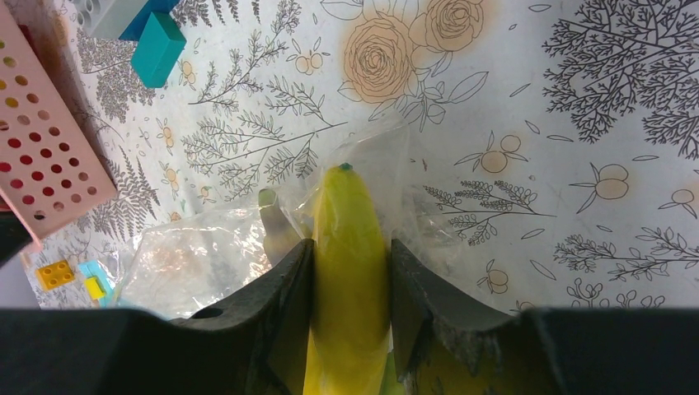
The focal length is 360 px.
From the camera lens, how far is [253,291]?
3.51 inches

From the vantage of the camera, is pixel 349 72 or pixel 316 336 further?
pixel 349 72

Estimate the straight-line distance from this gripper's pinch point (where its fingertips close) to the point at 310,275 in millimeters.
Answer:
27

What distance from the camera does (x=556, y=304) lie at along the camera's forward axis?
0.17 metres

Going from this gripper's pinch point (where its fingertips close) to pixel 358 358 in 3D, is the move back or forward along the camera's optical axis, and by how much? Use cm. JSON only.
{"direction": "back", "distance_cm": 2.0}

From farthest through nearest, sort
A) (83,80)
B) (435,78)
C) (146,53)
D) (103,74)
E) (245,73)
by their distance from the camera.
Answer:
(83,80) → (103,74) → (146,53) → (245,73) → (435,78)

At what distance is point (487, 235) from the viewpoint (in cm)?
17.9

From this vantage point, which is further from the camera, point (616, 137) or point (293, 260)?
point (616, 137)

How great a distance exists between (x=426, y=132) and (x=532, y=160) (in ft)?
0.17

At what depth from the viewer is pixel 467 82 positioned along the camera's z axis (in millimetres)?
163

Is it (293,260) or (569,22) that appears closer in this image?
(293,260)

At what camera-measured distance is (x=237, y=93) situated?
9.33 inches

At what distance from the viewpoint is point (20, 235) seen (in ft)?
0.96

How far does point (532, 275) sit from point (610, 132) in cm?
7.2

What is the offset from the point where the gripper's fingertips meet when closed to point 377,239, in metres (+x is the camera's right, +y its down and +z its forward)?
(0.010, -0.004, -0.015)

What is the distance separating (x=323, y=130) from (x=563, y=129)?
123 millimetres

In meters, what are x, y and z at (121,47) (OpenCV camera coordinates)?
(-0.190, -0.127, 0.289)

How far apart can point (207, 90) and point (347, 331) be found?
0.20m

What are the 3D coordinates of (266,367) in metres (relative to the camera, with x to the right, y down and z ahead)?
(-0.016, 0.031, 0.067)

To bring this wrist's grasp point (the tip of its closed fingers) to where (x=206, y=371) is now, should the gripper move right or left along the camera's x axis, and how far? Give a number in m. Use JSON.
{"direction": "left", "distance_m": 0.019}

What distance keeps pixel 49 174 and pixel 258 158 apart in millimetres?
201

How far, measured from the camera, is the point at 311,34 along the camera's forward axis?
0.20 meters

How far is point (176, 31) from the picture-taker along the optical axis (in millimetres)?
246

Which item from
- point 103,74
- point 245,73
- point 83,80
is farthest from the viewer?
point 83,80

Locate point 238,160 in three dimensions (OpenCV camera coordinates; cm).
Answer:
(-8.2, -2.9, 25.5)

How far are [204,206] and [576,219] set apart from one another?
258 millimetres

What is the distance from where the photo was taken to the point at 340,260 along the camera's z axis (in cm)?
13.0
